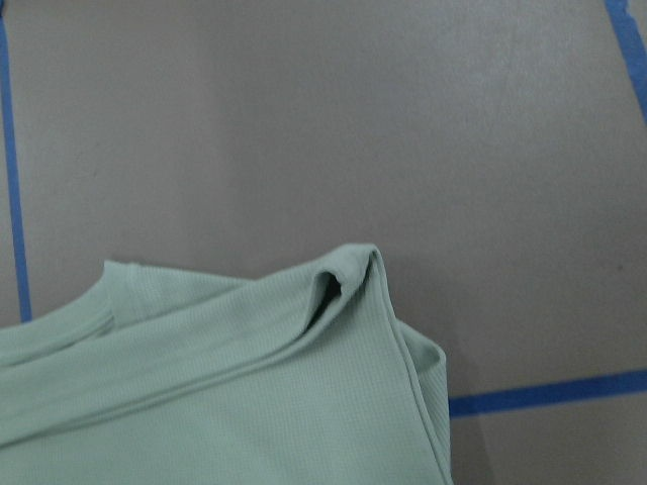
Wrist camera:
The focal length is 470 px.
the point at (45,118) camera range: 343 millimeters
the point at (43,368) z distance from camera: 316 millimeters
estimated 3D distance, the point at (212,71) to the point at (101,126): 92 millimeters
